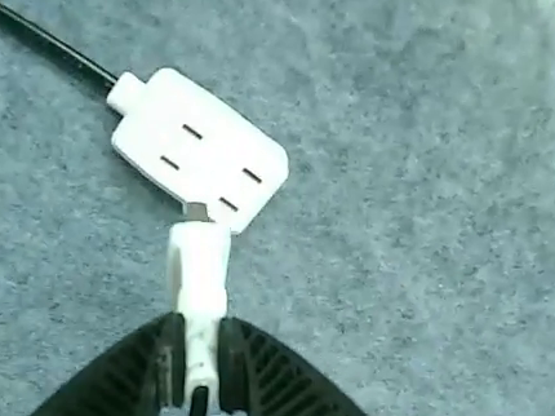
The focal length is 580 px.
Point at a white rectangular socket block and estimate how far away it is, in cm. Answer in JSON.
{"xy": [181, 136], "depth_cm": 16.8}
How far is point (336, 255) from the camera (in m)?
0.204
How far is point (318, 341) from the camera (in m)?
0.220
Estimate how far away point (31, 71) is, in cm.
17.9
